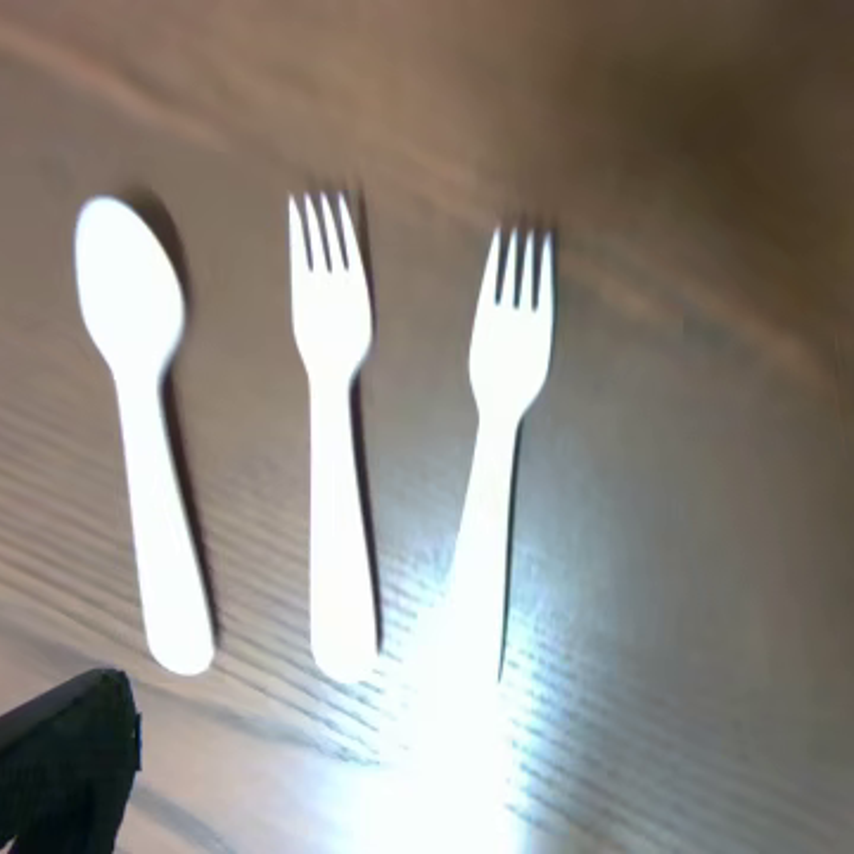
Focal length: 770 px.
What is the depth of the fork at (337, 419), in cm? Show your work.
True size ≈ 16.5 cm
Edge pixels: (325, 196), (352, 682)
Apparent size = √((352 - 325)² + (682 - 196)²) = 487 px
Depth = focal length × true size / apparent size = 770 × 16.5 / 487 = 26.1 cm
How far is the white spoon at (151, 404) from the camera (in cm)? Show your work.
True size ≈ 16.3 cm
Edge pixels: (110, 197), (204, 667)
Apparent size = √((204 - 110)² + (667 - 197)²) = 479 px
Depth = focal length × true size / apparent size = 770 × 16.3 / 479 = 26.2 cm
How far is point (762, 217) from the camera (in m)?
0.242
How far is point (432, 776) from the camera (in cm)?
27.2
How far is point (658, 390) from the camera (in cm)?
25.1
